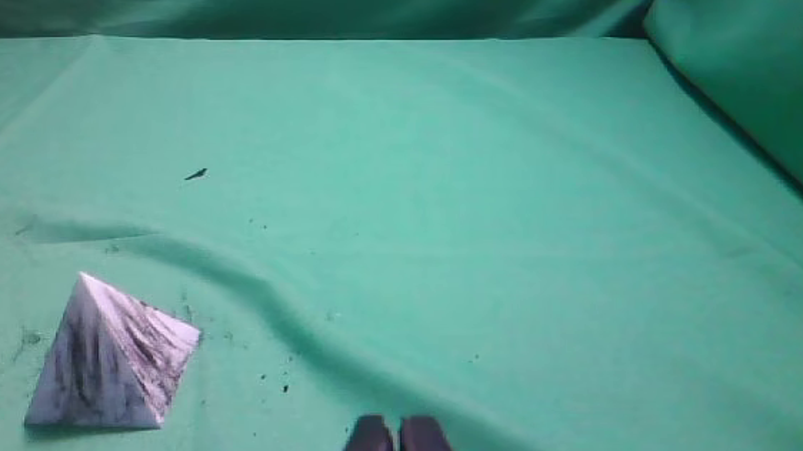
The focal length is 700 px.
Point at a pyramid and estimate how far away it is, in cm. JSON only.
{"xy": [117, 357], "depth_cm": 29.7}
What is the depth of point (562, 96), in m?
0.56
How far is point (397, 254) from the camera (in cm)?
39.7
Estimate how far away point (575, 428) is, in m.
0.30
